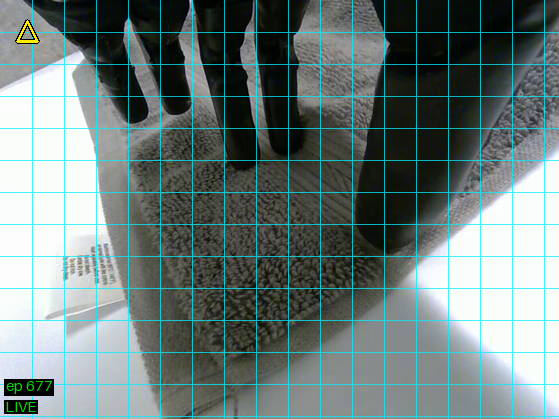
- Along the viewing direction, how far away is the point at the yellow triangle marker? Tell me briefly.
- Close to 55.2 centimetres.
